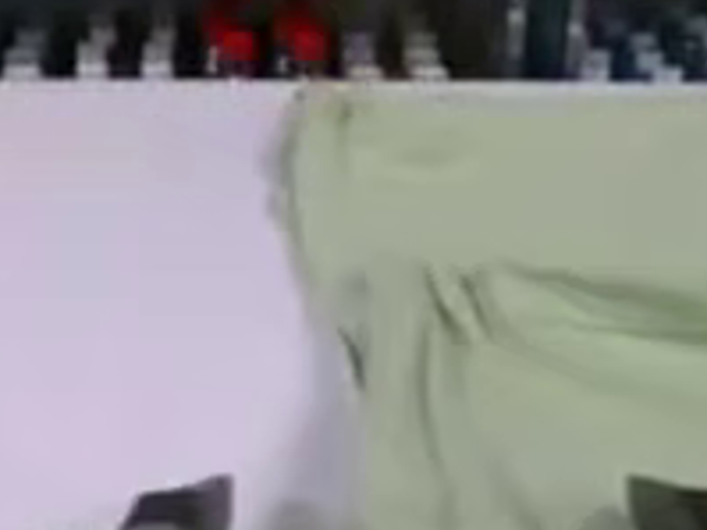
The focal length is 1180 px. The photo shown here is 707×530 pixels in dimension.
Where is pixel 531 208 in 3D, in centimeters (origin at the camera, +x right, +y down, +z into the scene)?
(6.2, -2.0, 40.5)

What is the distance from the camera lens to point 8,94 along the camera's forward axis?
47.9 centimetres

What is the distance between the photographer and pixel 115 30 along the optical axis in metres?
1.347

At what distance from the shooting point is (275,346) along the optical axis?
0.319 metres

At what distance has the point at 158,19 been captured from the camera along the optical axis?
1381mm

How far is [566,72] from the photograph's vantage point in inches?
45.96

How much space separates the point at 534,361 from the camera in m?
0.322

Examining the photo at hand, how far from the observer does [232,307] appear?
0.338 m

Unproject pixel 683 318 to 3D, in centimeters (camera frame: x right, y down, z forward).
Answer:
(9.6, 1.5, 34.2)

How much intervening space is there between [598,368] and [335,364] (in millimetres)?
72

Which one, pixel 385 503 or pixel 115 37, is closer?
pixel 385 503

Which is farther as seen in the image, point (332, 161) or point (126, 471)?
point (332, 161)

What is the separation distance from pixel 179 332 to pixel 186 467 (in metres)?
0.059

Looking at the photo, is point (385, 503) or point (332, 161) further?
point (332, 161)

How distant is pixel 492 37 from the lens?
1.181 meters

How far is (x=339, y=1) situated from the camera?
55.16 inches

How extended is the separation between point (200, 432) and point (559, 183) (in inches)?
7.49

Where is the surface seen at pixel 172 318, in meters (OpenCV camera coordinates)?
(-0.051, 0.015, 0.331)

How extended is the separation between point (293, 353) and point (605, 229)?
133 mm

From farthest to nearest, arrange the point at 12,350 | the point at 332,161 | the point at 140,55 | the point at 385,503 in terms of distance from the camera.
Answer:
the point at 140,55, the point at 332,161, the point at 12,350, the point at 385,503

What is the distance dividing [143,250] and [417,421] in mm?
116

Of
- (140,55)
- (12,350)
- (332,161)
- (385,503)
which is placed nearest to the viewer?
(385,503)

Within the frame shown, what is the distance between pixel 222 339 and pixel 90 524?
0.078 meters
